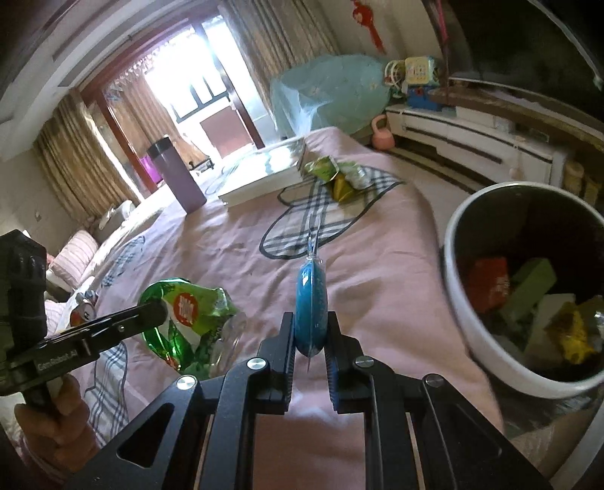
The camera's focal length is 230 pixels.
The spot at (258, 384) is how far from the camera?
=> 7.0 cm
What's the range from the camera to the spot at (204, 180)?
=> 66.6 cm
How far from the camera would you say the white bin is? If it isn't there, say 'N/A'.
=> 8.9 cm
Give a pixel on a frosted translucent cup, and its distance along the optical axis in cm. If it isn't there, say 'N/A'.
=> N/A
